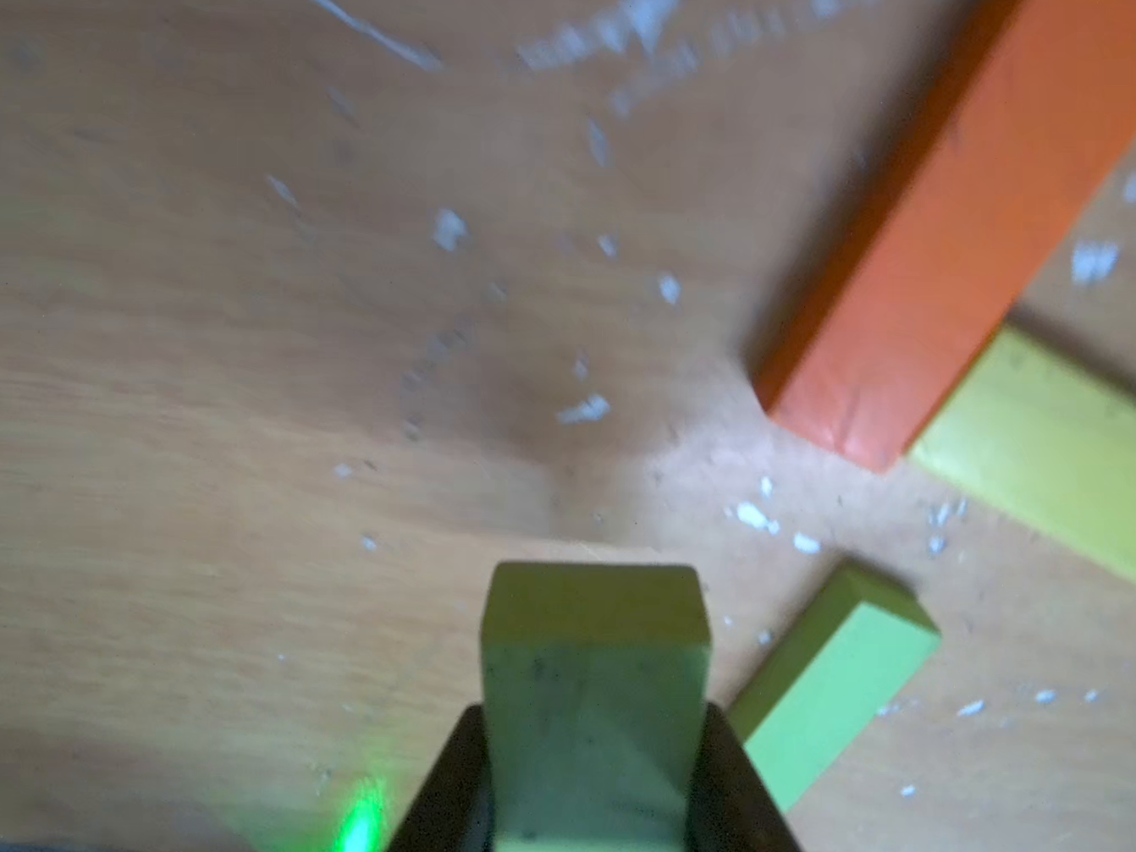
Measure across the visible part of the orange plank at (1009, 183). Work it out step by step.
True size ~ 3.1 cm
Edges: (913, 125), (1073, 222)
Size in pixels = sqrt((1073 - 913)**2 + (222 - 125)**2) = 187 px
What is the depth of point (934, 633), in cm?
13.8
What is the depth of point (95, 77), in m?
0.10
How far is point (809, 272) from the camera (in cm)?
11.6
